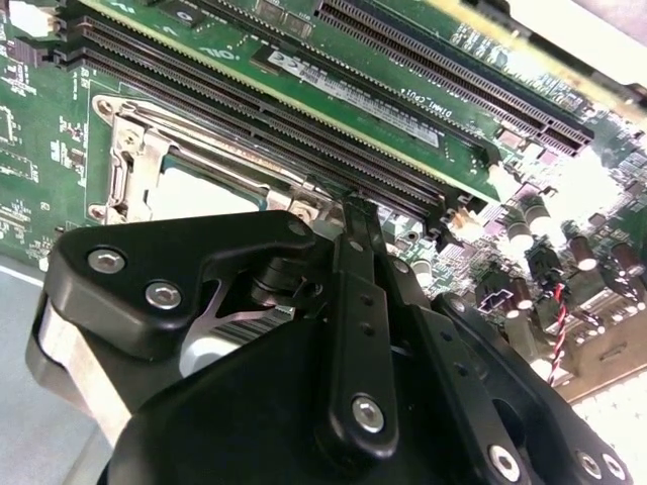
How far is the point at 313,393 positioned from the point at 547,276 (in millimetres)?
115

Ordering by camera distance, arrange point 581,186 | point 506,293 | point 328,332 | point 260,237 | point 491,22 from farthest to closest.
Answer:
1. point 506,293
2. point 581,186
3. point 260,237
4. point 328,332
5. point 491,22

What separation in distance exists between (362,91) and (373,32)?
0.056 feet

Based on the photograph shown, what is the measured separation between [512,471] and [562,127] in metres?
0.095

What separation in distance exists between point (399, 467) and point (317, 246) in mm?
70

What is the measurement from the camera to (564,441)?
81mm

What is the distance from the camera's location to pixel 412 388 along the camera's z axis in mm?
84

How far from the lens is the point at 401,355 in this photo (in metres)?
0.093

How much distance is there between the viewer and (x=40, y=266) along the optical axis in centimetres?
21.5

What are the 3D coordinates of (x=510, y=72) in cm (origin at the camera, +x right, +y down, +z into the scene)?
(5.5, -4.9, 11.7)

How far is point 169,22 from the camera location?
9.8 cm

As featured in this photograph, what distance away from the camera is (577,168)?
13.3 cm

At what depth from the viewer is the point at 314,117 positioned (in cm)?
13.6

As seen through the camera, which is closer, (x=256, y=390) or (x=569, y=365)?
(x=256, y=390)

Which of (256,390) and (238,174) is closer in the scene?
(256,390)

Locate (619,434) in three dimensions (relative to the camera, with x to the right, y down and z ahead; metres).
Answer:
(0.105, 0.069, 0.140)

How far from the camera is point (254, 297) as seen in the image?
0.368 feet

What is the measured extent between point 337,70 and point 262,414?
9.8 centimetres

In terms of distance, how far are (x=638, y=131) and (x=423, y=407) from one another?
112 mm

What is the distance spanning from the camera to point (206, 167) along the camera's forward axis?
0.150 metres

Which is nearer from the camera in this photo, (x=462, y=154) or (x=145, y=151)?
(x=462, y=154)

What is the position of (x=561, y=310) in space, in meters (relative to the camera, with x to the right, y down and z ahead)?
(0.086, 0.026, 0.143)

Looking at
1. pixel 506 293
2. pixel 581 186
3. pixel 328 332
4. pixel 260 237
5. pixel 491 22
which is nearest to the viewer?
pixel 491 22
